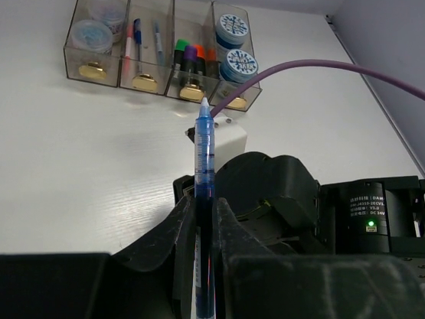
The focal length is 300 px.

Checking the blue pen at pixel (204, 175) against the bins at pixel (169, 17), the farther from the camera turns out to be the bins.
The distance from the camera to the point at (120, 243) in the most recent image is 0.386 metres.
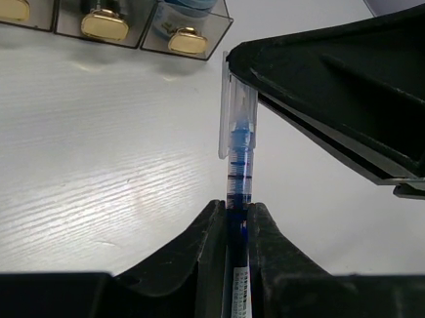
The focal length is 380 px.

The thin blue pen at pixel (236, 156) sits 0.146 metres from the camera.
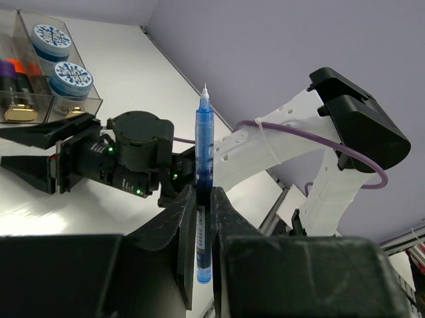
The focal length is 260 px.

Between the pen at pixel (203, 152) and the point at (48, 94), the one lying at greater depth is the point at (48, 94).
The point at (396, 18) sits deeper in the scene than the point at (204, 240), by 0.425 metres.
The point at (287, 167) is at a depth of 0.828 metres.
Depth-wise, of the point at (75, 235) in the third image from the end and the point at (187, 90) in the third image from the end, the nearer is the point at (75, 235) in the third image from the end.
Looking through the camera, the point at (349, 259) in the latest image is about 0.032 metres away.
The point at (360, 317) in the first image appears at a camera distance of 0.029 metres.
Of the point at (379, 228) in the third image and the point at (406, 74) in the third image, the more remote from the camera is the point at (379, 228) in the third image.
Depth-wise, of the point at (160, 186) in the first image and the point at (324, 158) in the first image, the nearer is the point at (160, 186) in the first image.
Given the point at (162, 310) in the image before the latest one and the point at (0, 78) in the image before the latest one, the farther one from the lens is the point at (0, 78) in the image before the latest one.
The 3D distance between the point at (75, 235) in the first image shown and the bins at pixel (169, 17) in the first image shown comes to 0.445 metres.
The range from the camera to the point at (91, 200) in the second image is 0.313 metres.
